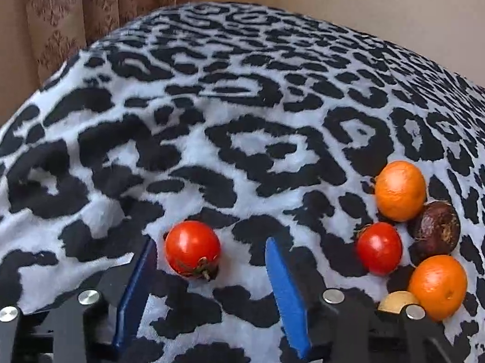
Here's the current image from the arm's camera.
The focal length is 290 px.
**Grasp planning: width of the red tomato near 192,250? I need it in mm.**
roughly 27mm

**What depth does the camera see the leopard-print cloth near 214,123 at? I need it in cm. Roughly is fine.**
roughly 20cm

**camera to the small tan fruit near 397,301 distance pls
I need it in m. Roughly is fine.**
roughly 0.11m

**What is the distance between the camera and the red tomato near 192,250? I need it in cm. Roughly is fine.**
roughly 12cm

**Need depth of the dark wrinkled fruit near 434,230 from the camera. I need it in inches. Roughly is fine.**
roughly 5in

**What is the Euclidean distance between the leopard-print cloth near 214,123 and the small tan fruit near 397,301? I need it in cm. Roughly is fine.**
roughly 17cm

